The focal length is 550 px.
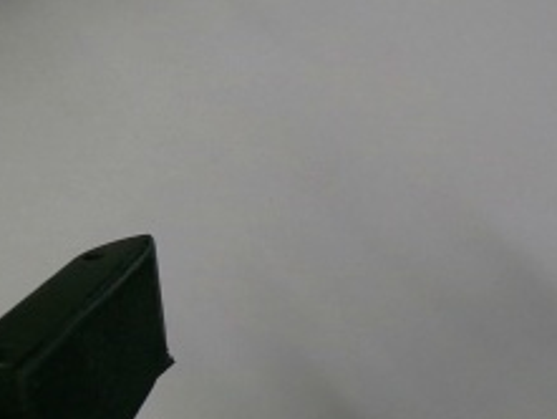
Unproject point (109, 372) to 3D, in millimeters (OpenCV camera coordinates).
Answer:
(-23, 22, 78)

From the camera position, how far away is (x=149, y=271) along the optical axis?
9.0 cm

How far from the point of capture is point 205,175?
207mm

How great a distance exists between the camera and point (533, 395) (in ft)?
0.531

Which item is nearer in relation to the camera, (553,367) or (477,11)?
(553,367)

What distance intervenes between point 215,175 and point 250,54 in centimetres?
6.2

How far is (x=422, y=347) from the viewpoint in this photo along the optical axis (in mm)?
171

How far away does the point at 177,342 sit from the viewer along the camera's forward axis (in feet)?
0.577

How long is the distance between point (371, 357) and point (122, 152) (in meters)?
0.118

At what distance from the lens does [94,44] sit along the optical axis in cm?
24.1

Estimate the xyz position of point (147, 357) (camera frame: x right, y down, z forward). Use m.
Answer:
(-0.020, 0.023, 0.089)

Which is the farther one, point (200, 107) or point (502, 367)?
point (200, 107)

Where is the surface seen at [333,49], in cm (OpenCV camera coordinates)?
(2.4, -6.9, 23.7)

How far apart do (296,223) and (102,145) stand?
0.079 metres

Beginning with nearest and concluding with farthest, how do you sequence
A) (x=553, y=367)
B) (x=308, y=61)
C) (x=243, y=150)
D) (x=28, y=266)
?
(x=553, y=367), (x=28, y=266), (x=243, y=150), (x=308, y=61)

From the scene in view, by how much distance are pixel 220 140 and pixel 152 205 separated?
0.036 metres

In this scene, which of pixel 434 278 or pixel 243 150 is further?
pixel 243 150

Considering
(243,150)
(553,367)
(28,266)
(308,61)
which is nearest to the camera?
(553,367)

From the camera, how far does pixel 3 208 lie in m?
0.203

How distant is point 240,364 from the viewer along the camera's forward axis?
171 mm

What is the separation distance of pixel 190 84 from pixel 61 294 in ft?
0.533

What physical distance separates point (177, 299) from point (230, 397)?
1.44 inches

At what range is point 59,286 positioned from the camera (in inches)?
3.17
